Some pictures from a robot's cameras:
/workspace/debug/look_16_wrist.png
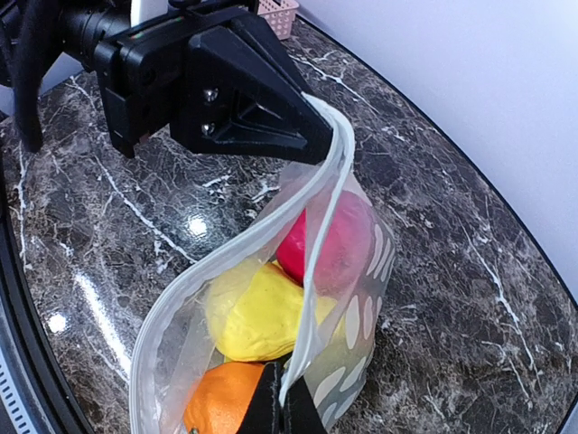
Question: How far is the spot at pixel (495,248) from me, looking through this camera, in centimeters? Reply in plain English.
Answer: From the lens, the spot at pixel (495,248) is about 41.4 cm away.

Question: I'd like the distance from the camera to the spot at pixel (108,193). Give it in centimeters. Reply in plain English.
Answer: The camera is separated from the spot at pixel (108,193) by 39.9 cm.

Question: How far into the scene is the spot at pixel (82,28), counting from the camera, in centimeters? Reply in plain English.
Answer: The distance between the lens and the spot at pixel (82,28) is 12.5 cm.

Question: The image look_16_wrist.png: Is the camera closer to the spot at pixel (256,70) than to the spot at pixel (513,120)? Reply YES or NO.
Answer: YES.

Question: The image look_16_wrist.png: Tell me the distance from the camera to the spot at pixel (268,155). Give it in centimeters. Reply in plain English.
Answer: From the lens, the spot at pixel (268,155) is about 14.2 cm away.

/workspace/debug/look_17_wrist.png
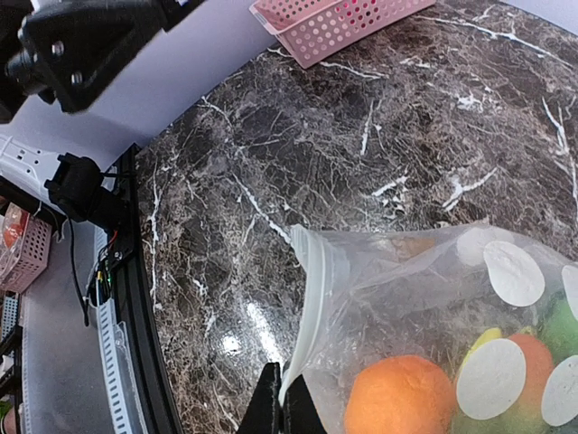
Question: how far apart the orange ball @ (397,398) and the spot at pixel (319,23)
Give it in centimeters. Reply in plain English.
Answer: In the real scene, the orange ball @ (397,398) and the spot at pixel (319,23) are separated by 45.4 cm, point to point.

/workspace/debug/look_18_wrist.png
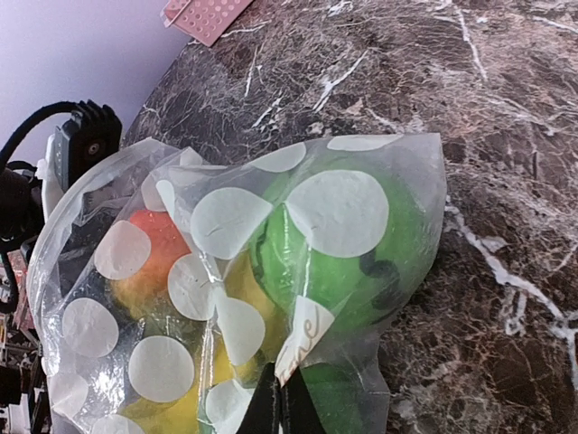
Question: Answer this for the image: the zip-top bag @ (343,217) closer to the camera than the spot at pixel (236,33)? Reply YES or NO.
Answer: YES.

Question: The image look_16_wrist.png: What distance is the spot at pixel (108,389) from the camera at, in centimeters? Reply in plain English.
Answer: The range from the camera to the spot at pixel (108,389) is 29.1 cm.

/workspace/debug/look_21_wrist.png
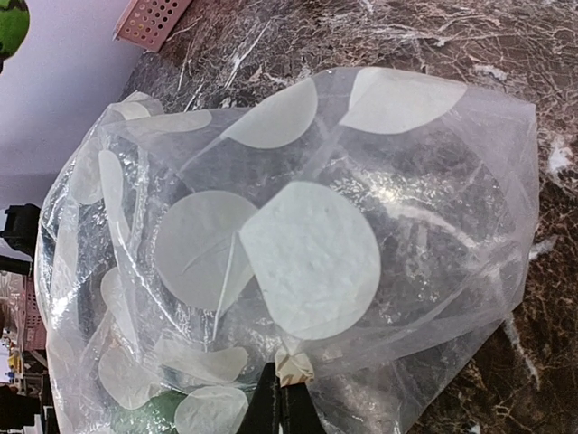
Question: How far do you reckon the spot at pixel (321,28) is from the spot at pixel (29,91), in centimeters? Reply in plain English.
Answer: The real-world distance between the spot at pixel (321,28) and the spot at pixel (29,91) is approximately 67.8 cm.

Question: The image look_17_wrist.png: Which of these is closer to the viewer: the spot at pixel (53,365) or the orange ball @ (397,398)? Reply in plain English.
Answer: Of the spot at pixel (53,365) and the orange ball @ (397,398), the lower depth value goes to the orange ball @ (397,398).

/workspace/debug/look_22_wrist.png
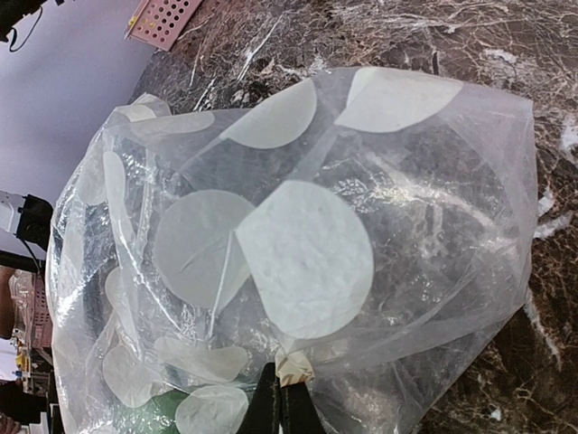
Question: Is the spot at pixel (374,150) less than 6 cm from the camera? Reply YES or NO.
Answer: NO.

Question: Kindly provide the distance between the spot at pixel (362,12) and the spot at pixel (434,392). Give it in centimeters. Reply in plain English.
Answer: The spot at pixel (434,392) lies at a distance from the spot at pixel (362,12) of about 20.4 cm.

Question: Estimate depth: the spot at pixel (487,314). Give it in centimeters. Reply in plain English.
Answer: The distance between the lens and the spot at pixel (487,314) is 8.5 cm.

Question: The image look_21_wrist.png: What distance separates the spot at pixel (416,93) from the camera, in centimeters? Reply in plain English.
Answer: The camera is separated from the spot at pixel (416,93) by 11.8 cm.

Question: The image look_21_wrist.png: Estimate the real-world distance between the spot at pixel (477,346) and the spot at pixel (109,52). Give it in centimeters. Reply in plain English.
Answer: Going straight from the spot at pixel (477,346) to the spot at pixel (109,52) covers 77.3 cm.

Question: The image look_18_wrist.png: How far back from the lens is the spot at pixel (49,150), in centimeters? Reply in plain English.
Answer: Looking through the camera, the spot at pixel (49,150) is about 14.5 cm away.

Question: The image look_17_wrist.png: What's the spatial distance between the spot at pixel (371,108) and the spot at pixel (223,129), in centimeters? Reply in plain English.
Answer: The Euclidean distance from the spot at pixel (371,108) to the spot at pixel (223,129) measures 23.8 cm.

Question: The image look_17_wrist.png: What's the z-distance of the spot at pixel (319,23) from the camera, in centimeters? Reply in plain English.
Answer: The photo places the spot at pixel (319,23) at a depth of 38.8 cm.

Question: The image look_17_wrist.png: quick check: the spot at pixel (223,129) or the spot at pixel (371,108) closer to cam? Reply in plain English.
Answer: Looking at the spot at pixel (223,129) and the spot at pixel (371,108), the camera sits closer to the spot at pixel (371,108).

